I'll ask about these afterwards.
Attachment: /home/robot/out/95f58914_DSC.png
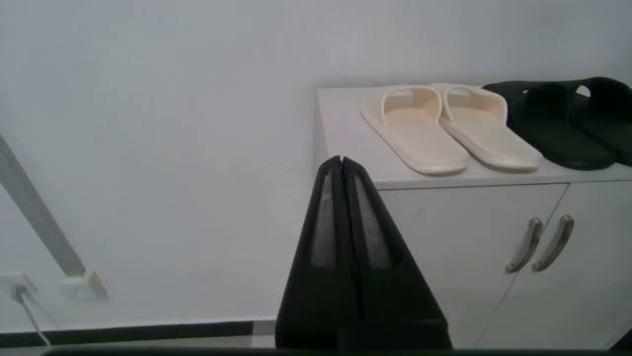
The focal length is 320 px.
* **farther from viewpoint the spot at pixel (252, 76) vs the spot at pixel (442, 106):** the spot at pixel (252, 76)
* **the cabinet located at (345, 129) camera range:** 39.4 centimetres
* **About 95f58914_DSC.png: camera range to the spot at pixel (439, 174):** 31.9 centimetres
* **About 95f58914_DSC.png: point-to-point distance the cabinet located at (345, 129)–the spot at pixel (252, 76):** 21.0 centimetres
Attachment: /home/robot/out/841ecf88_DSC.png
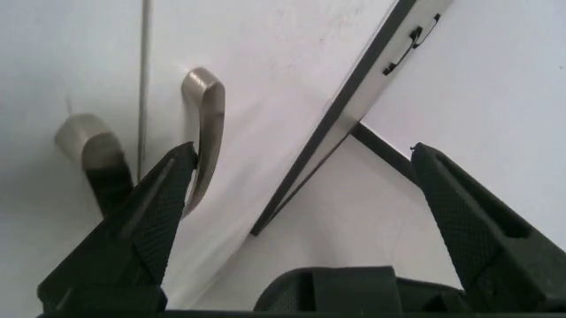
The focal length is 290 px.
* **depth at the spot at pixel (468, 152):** 116.7 centimetres
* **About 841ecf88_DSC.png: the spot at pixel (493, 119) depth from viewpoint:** 103.6 centimetres
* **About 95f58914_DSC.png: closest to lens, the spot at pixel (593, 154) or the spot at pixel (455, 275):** the spot at pixel (593, 154)
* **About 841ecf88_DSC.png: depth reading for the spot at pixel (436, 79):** 106.5 centimetres
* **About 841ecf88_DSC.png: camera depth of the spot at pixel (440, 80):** 106.2 centimetres
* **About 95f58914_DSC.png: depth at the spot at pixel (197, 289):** 78.1 centimetres
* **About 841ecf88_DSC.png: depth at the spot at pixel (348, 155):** 125.5 centimetres
